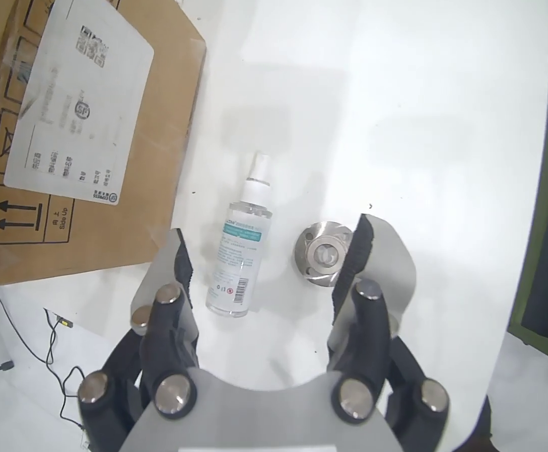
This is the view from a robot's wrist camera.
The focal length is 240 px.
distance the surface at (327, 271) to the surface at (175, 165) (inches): 7.0
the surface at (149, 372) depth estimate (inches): 2.5
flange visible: True
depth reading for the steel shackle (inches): Not in the image
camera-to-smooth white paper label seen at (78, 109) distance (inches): 5.8
